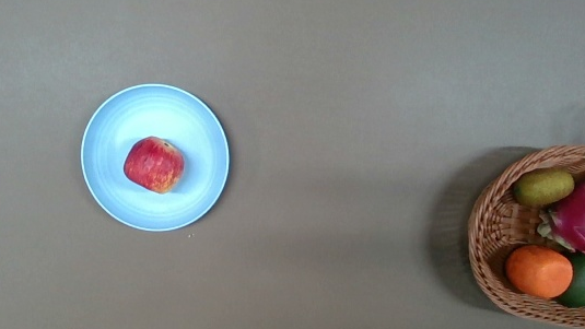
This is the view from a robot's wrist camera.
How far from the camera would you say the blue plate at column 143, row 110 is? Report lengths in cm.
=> About 57.5 centimetres
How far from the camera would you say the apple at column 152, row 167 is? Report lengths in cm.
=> About 52.4 centimetres
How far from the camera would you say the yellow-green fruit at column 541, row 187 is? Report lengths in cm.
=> About 54.6 centimetres
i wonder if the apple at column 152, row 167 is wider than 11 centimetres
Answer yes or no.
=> No
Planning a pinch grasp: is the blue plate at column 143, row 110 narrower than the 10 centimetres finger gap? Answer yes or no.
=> No
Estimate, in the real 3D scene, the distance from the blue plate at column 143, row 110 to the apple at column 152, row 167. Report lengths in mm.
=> About 99 millimetres
